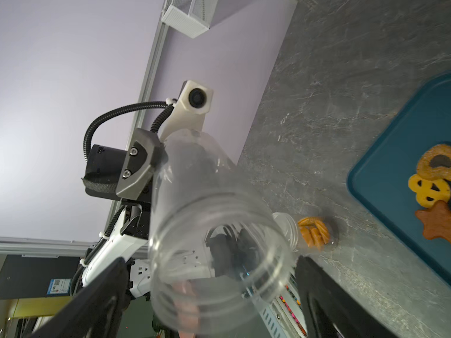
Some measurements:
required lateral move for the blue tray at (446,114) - Right.
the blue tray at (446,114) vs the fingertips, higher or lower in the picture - Higher.
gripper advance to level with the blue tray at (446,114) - 0.223 metres.
